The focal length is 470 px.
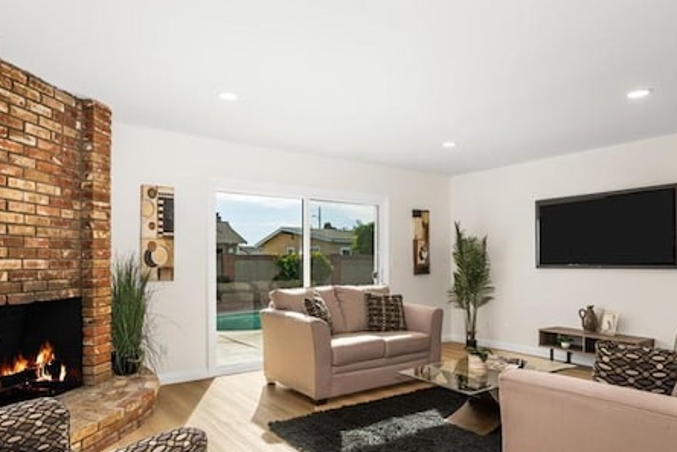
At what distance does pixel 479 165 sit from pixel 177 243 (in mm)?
3727

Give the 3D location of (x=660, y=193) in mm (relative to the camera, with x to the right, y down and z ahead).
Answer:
(3029, -293, 4600)

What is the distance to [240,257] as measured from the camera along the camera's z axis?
486 centimetres

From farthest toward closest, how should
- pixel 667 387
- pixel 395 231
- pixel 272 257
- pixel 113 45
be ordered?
1. pixel 395 231
2. pixel 272 257
3. pixel 113 45
4. pixel 667 387

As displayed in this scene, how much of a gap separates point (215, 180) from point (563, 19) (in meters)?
3.24

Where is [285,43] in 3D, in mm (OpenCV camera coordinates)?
(-289, -976, 2618)

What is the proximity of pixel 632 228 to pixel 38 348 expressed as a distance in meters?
5.29

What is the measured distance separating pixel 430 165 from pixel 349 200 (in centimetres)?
112

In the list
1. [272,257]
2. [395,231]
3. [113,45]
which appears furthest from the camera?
[395,231]

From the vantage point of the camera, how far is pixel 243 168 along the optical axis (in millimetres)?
4829

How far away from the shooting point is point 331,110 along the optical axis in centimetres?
377

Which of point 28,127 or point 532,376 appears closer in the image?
point 532,376

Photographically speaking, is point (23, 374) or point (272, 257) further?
point (272, 257)

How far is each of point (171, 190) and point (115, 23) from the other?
2105 millimetres

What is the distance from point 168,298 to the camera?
13.9 feet

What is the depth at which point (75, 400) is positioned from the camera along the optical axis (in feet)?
9.52

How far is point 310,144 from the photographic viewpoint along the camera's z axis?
4836 millimetres

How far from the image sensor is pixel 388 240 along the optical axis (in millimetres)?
6029

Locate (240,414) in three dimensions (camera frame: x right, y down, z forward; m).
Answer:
(-0.73, 1.39, 3.35)

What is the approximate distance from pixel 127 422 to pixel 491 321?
4566mm

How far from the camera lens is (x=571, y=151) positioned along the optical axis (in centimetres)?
527

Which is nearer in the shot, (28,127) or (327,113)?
(28,127)

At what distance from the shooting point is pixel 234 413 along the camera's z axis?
338 centimetres
